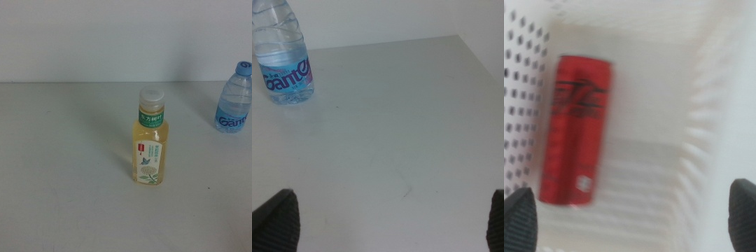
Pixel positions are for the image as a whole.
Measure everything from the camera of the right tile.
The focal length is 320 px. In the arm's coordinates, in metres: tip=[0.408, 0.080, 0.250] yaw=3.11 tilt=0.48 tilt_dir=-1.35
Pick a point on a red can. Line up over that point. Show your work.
Red can: at (573, 133)
Spot straight below the gripper: (659, 169)
Offset right in the picture ≈ -0.068 m
Offset up in the picture ≈ 0.038 m
Picture right, in the arm's axes = (cos(yaw), sin(yaw)) = (cos(3.11), sin(3.11)) = (-1.000, 0.032)
Picture up, in the arm's axes = (-sin(yaw), cos(yaw)) = (-0.032, -1.000)
Move = offset right × picture right + offset up × picture up = -0.068 × (-1.000, 0.032) + 0.038 × (-0.032, -1.000) = (0.067, -0.040) m
Target = tip + move = (0.408, 0.080) + (0.067, -0.040) = (0.475, 0.040) m
Distance to move = √(0.067² + (-0.040)²) = 0.078 m
Lined up to begin with (within 0.02 m)? 0.078 ≥ 0.02, so no
